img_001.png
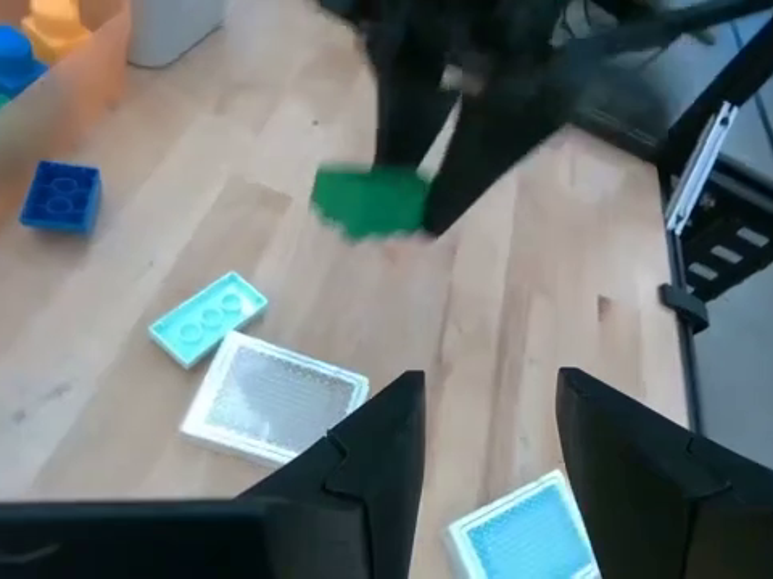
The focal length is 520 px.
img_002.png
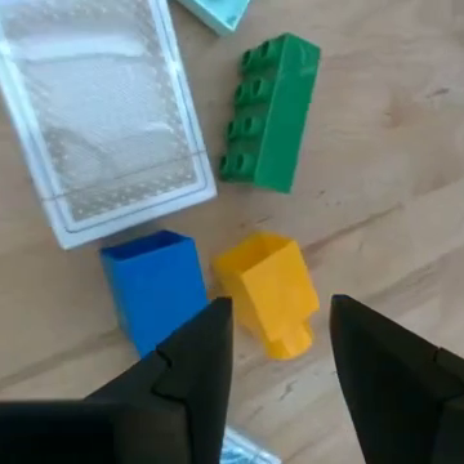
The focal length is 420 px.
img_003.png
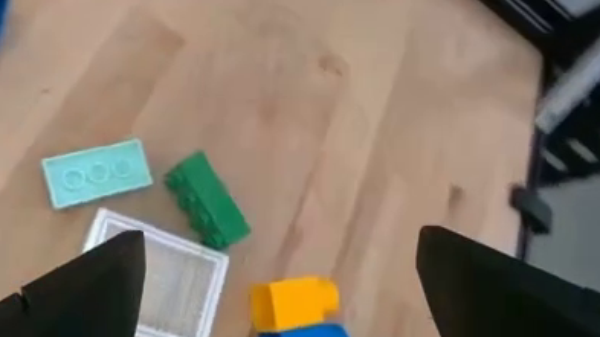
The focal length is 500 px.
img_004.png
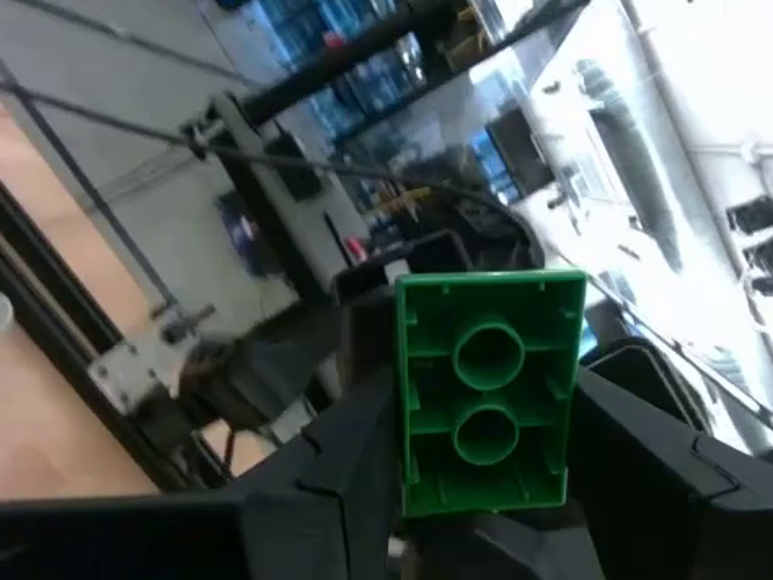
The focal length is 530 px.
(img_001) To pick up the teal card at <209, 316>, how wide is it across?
3.2 cm.

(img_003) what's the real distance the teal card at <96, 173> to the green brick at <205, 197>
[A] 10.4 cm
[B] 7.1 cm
B

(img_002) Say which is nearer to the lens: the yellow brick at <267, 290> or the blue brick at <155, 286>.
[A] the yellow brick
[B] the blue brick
B

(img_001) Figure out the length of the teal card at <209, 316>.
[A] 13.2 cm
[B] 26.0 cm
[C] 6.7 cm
C

